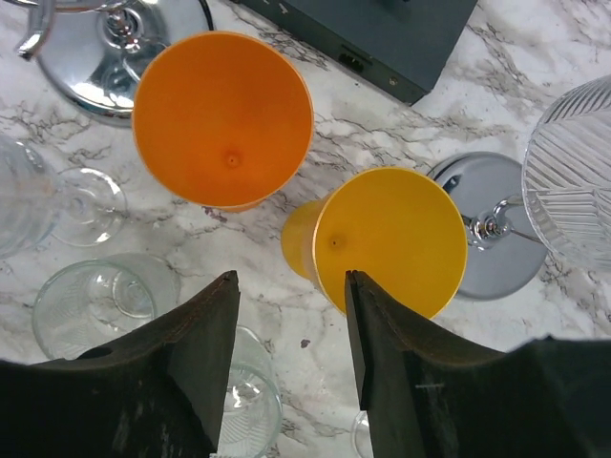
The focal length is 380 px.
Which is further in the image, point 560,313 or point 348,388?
point 560,313

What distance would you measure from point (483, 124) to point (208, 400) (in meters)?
0.38

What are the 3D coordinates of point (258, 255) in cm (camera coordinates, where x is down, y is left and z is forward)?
(2.1, 4.6, 34.2)

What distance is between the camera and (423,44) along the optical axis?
318 mm

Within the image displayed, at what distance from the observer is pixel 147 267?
0.26 m

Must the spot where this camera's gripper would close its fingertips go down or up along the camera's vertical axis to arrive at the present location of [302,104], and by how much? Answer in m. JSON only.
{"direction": "up", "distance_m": 0.083}

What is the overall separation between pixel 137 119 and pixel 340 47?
0.704 ft

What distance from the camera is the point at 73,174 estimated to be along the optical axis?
31.5 centimetres

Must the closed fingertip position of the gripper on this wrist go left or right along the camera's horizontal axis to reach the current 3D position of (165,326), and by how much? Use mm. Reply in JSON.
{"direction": "left", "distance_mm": 30}

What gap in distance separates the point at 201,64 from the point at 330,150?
0.597 ft

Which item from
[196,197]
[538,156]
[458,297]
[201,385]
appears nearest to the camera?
[201,385]

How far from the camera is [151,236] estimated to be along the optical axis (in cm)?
32.6

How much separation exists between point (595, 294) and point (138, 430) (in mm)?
481

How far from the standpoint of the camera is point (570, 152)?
10.9cm

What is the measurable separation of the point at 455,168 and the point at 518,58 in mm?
145

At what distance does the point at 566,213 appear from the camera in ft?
0.38

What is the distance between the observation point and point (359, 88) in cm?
35.5

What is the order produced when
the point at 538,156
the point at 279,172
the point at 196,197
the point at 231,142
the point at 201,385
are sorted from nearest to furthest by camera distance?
the point at 201,385 → the point at 538,156 → the point at 196,197 → the point at 279,172 → the point at 231,142

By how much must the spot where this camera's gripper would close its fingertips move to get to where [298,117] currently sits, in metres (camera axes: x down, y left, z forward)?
(-0.078, -0.001, 0.044)

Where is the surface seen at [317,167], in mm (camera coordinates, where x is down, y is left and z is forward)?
(-60, -8, 350)

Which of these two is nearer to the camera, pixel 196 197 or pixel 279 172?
pixel 196 197

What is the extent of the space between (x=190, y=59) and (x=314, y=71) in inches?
7.54

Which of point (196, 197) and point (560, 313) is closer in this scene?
point (196, 197)

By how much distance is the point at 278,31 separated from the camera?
0.34m

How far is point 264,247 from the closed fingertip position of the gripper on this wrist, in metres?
0.20

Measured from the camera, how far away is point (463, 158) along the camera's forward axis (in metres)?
0.36

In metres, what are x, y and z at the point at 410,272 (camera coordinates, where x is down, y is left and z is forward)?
(0.025, -0.063, 0.231)
